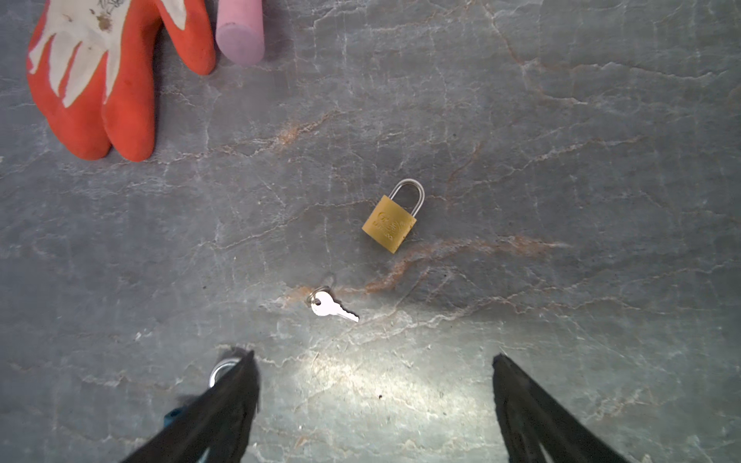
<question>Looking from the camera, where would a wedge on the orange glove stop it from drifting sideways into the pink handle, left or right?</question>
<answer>right</answer>
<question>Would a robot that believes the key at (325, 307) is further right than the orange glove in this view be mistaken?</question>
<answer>no</answer>
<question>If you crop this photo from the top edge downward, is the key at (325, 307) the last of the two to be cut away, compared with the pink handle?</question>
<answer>yes</answer>
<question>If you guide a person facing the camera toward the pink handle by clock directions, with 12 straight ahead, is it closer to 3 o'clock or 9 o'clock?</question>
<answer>3 o'clock</answer>
